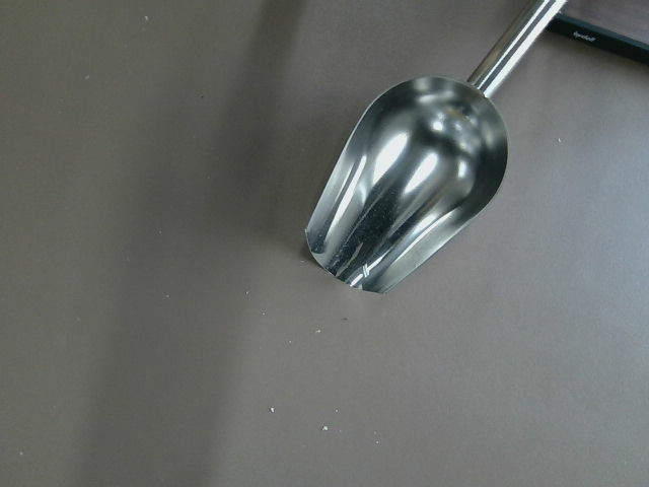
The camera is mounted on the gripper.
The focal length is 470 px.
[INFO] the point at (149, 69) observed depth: 0.321 metres.
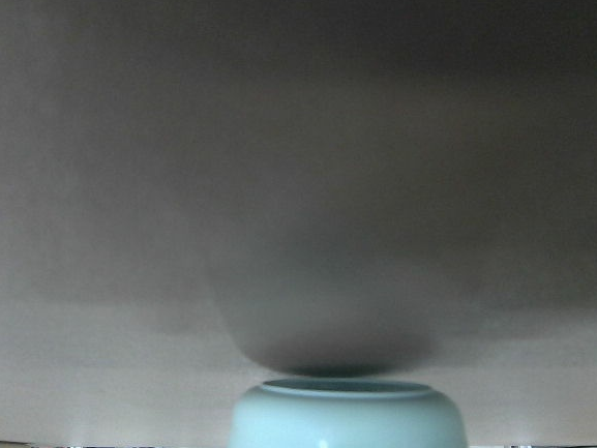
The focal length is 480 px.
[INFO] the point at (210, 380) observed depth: 0.149 metres.
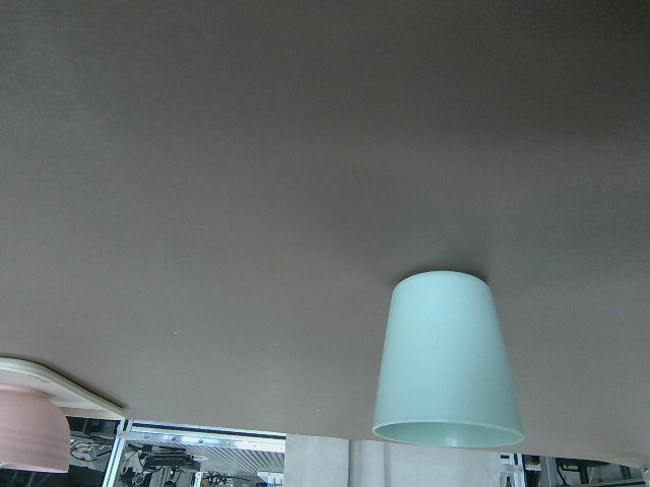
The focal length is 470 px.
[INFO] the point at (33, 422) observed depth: 0.615 metres.
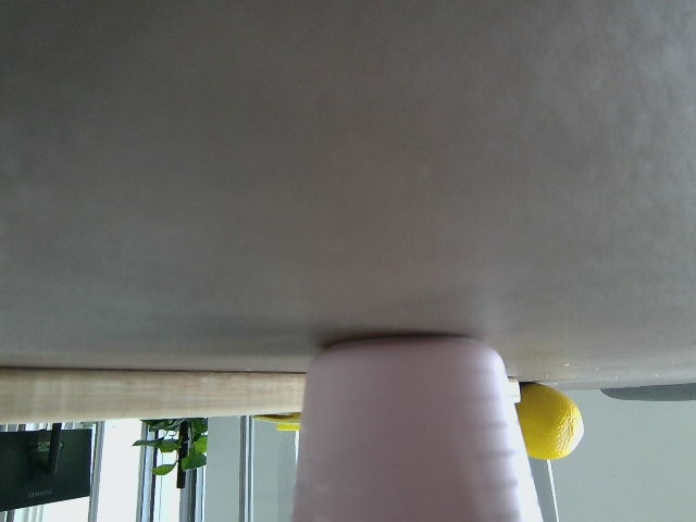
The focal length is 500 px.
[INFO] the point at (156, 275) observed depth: 0.068 metres.
